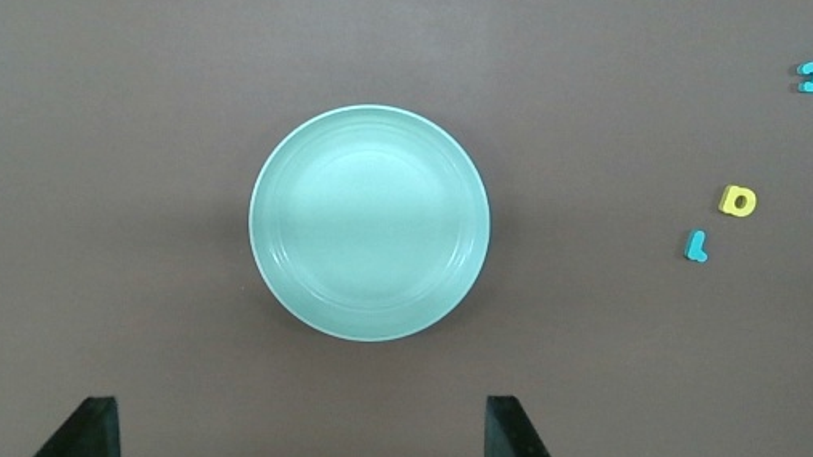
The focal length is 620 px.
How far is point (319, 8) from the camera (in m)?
0.517
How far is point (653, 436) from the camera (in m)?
0.547
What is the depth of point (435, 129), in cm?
50.0
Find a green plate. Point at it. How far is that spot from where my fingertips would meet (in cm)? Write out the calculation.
Where the fingertips would meet: at (304, 410), depth ≈ 16.4 cm
Green plate: at (368, 207), depth ≈ 52.9 cm
Ahead = object depth - fingertip depth = 52.9 - 16.4 = 36.5 cm
Right of the fingertips ≈ 3.1 cm
Down from the fingertips ≈ -3.5 cm
Straight-line distance = √(ahead² + right² + down²) = √(36.5² + 3.1² + (-3.5)²) = 36.8 cm
